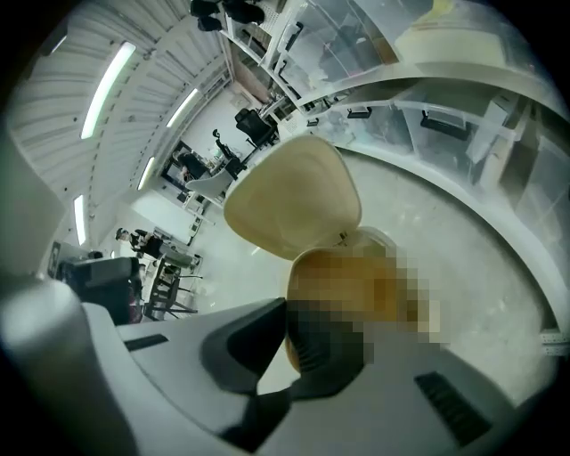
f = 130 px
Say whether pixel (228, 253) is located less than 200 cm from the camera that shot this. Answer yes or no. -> yes
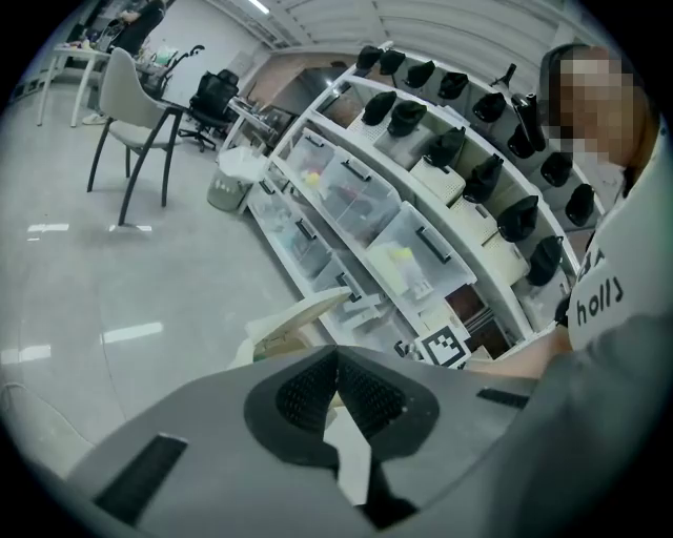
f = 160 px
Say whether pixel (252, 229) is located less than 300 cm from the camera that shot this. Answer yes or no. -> yes
